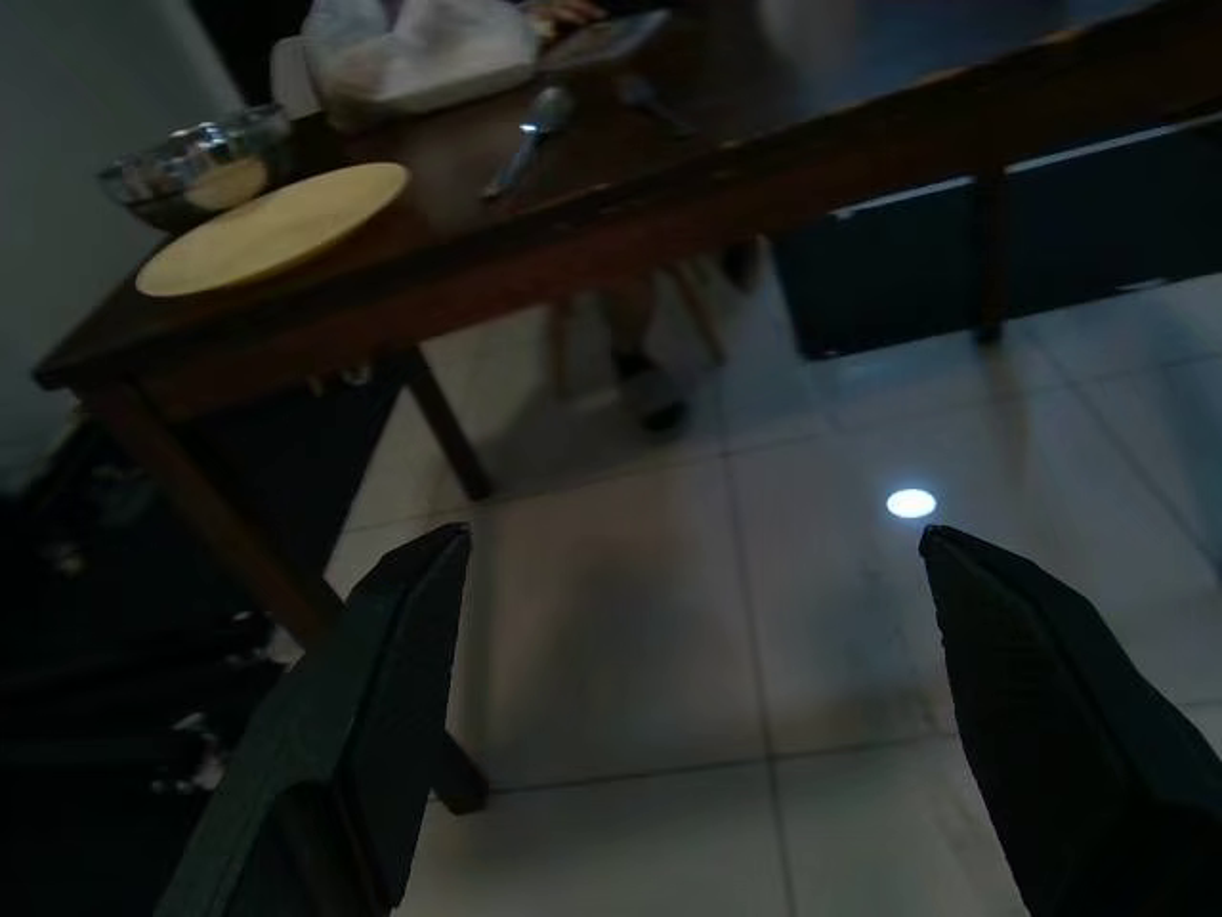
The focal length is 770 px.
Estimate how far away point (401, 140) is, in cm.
80.8
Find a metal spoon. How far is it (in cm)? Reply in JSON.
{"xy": [548, 113], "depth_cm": 64.8}
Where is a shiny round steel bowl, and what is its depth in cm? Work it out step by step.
Position in the image: (210, 167)
Edge pixels: (126, 206), (289, 130)
Span in pixels = √((289 − 126)² + (206 − 130)²) = 180 px
Actual span ≈ 16.1 cm
Depth = focal length × actual span ÷ span in pixels = 770 × 16.1 ÷ 180 = 68.9 cm
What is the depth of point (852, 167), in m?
0.51
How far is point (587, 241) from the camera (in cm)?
52.6
